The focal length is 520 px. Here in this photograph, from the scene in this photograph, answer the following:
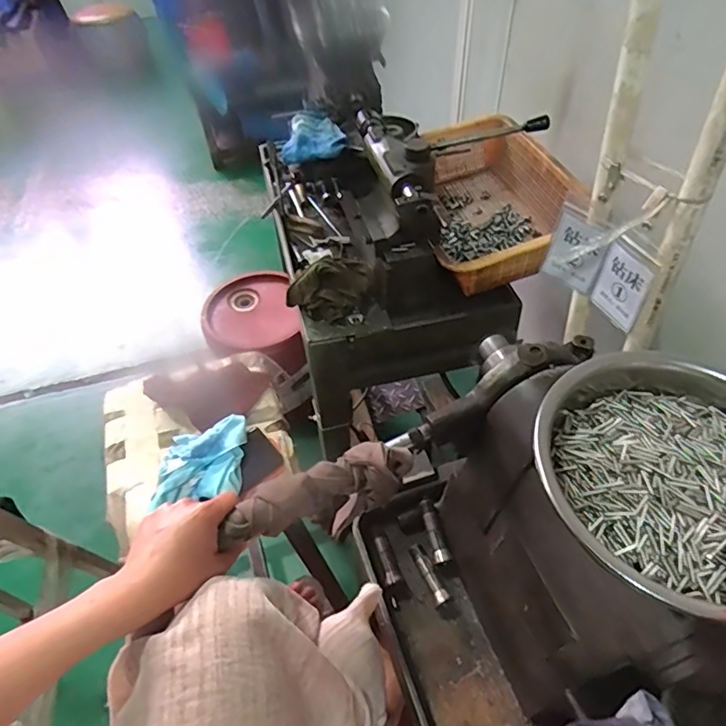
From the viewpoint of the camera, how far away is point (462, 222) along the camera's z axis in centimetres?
101.9

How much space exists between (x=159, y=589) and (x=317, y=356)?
51.3 centimetres

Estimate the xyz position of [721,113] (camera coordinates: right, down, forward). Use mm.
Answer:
(279, -194, 406)

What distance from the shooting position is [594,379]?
16.00 inches

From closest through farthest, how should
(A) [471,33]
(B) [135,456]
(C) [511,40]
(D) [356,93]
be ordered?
(B) [135,456] → (D) [356,93] → (C) [511,40] → (A) [471,33]

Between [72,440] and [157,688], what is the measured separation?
1458mm

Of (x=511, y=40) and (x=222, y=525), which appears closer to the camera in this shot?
(x=222, y=525)

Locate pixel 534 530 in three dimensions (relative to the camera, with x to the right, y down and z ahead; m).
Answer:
(0.145, 0.142, 0.442)

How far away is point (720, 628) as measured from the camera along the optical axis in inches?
12.76

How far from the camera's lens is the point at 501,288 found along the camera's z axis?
0.915 meters

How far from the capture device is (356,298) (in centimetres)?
86.1

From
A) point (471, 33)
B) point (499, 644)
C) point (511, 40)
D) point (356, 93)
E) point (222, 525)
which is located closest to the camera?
point (222, 525)

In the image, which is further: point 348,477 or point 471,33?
point 471,33

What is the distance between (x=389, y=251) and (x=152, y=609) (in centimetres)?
60.0

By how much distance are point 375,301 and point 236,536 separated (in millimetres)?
518

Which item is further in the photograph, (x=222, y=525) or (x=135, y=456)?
(x=135, y=456)

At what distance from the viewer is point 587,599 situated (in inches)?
15.42

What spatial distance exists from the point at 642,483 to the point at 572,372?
0.285 ft

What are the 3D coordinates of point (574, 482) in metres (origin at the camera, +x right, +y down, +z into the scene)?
(0.140, 0.079, 0.345)

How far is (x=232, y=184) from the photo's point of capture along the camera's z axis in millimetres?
2597

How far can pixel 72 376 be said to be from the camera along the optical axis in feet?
6.008

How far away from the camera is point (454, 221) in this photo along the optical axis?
3.356 feet

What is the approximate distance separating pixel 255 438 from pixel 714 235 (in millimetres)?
751
